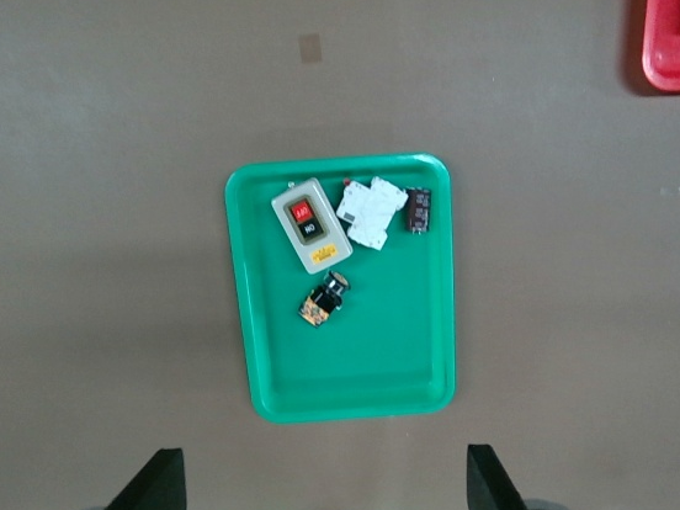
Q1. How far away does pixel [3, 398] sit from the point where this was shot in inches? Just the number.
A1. 25.5

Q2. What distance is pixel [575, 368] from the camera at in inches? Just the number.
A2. 24.9

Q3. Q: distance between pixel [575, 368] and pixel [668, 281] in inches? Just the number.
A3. 6.5

